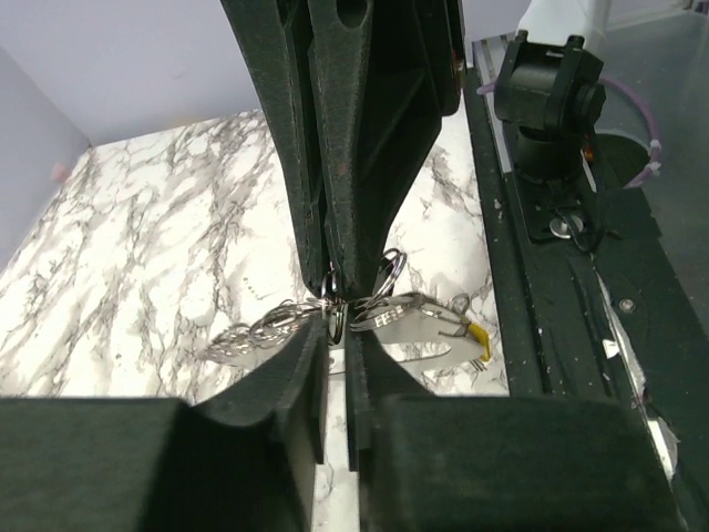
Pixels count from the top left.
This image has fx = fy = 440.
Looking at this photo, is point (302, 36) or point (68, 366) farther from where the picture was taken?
Point (68, 366).

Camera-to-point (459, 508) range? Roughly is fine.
3 cm.

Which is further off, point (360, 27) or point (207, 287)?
Point (207, 287).

